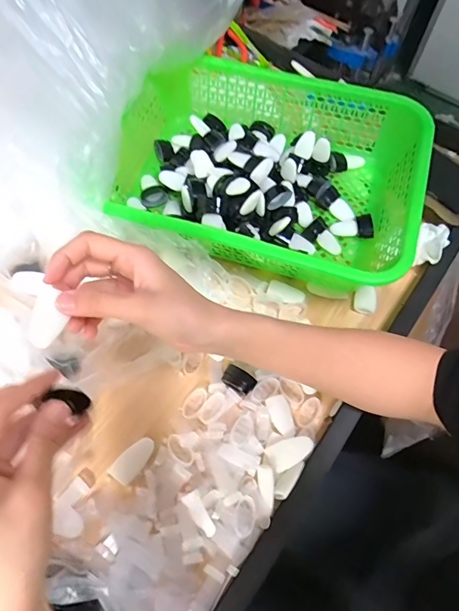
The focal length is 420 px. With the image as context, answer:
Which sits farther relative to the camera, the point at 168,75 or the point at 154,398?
the point at 168,75

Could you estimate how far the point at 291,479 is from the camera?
0.377m

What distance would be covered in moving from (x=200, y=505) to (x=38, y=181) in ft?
1.125

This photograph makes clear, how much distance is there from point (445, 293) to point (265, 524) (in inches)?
15.20

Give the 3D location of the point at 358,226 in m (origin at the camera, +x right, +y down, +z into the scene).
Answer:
(0.155, -0.095, 0.512)

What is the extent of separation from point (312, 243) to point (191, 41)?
291 mm

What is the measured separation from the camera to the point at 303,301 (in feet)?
1.581

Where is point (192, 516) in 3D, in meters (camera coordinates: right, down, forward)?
(-0.032, 0.184, 0.364)

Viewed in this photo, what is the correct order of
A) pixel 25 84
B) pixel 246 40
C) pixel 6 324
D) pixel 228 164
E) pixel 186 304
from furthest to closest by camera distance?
pixel 246 40 → pixel 228 164 → pixel 6 324 → pixel 25 84 → pixel 186 304

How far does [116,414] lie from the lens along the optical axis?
16.27 inches

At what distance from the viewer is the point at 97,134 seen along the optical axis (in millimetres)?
383

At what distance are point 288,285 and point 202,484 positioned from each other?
0.772 feet

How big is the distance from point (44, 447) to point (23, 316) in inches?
8.67

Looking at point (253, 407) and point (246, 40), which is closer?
point (253, 407)

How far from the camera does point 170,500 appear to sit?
1.233 feet

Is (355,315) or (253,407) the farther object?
(355,315)

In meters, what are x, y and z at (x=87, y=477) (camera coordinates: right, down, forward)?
(-0.130, 0.158, 0.384)

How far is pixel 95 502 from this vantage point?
1.216 ft

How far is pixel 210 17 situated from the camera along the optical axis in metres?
0.498

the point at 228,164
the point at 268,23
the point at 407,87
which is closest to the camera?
the point at 228,164

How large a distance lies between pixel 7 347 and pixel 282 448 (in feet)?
0.960

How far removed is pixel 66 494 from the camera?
1.214 ft

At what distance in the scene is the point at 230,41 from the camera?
73.3cm
